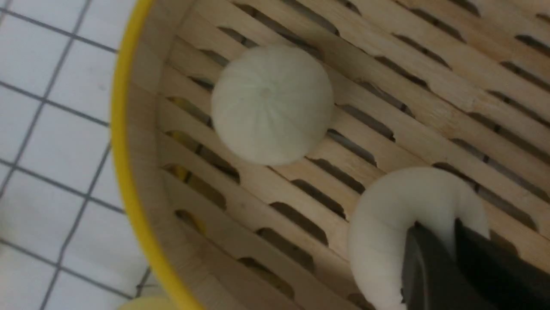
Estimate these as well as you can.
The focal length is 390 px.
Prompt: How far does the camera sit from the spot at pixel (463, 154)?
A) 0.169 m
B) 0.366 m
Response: A)

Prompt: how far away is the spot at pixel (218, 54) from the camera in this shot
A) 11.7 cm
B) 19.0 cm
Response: B)

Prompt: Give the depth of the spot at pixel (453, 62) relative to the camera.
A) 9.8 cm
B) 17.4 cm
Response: B)

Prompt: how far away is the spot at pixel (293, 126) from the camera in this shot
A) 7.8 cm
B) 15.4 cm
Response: B)

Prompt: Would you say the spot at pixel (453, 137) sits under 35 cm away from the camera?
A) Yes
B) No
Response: A)

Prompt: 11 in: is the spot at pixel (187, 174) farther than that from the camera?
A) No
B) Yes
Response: A)

